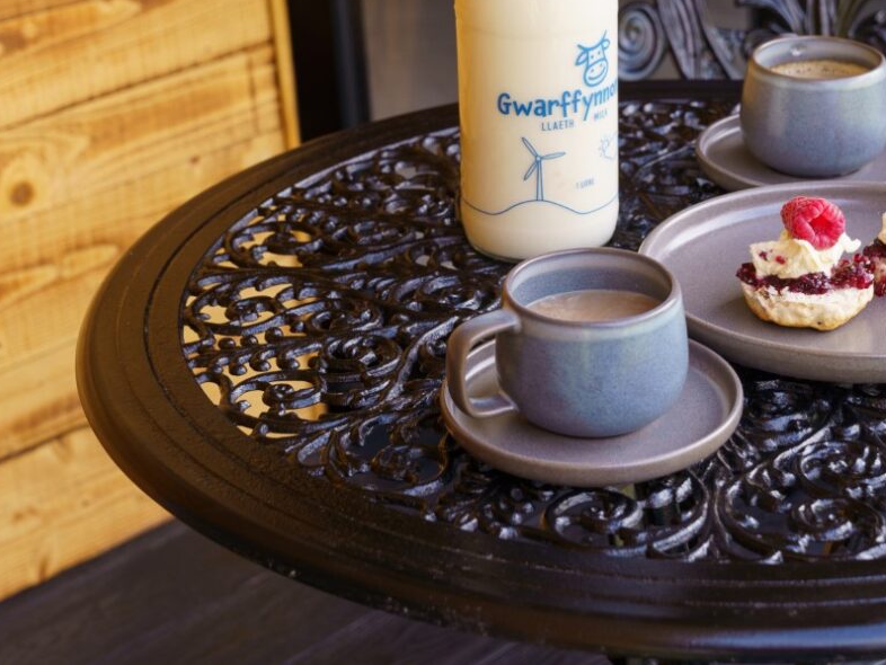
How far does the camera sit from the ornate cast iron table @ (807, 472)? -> It's about 1.273 metres away.
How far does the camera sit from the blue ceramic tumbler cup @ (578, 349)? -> It's about 1.234 metres away.
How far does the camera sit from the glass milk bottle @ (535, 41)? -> It's about 1.424 metres away.
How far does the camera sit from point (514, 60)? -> It's about 1.430 metres away.
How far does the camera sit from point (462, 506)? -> It's about 1.255 metres away.
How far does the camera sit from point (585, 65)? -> It's about 1.437 metres away.
